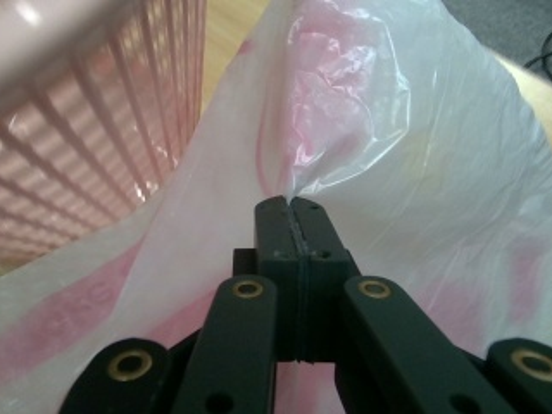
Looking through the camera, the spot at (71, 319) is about 27 cm away.
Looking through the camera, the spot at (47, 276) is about 27 cm away.
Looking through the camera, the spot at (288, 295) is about 8 cm away.
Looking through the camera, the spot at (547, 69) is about 117 cm away.
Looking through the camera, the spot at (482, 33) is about 120 cm away.
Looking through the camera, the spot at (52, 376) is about 26 cm away.
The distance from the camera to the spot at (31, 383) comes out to 26 cm.
